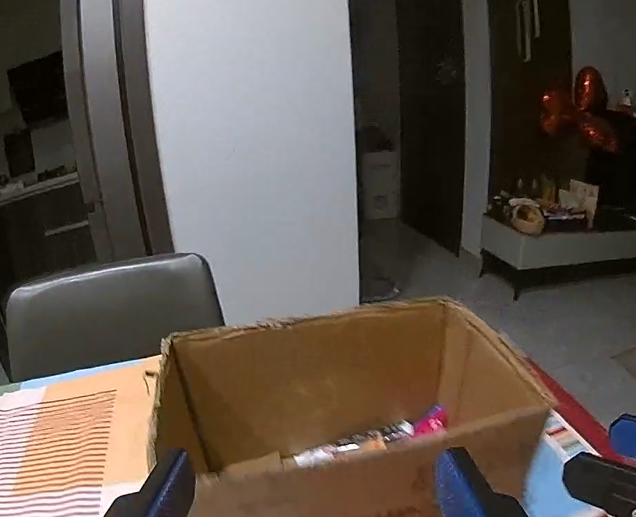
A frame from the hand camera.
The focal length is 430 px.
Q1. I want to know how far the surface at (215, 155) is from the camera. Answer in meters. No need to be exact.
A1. roughly 1.22m

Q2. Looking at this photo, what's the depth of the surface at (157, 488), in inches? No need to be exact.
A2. roughly 3in

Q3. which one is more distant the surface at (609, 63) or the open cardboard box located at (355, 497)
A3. the surface at (609, 63)

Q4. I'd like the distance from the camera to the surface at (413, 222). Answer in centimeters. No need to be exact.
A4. roughly 344cm

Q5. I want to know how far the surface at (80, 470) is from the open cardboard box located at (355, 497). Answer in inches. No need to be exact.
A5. roughly 13in

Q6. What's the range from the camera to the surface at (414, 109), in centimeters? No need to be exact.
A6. roughly 313cm

